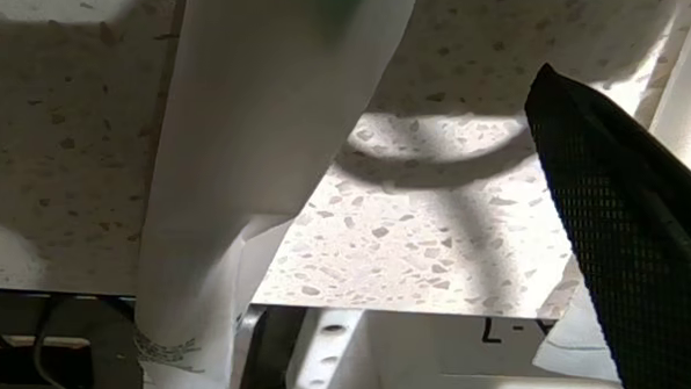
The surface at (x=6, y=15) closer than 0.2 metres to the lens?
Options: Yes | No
Yes
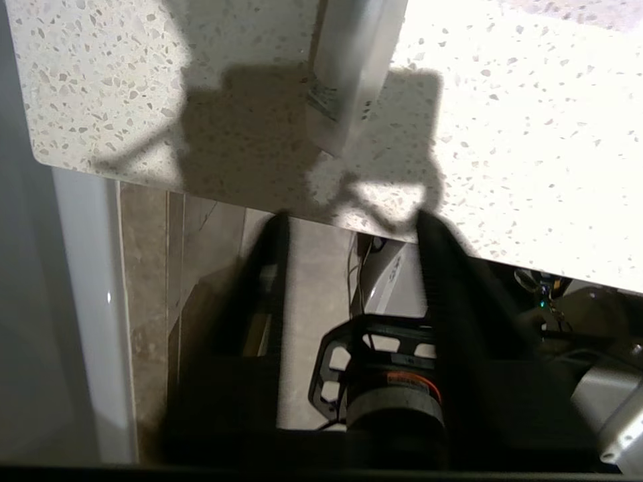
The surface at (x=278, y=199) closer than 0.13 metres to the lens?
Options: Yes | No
No
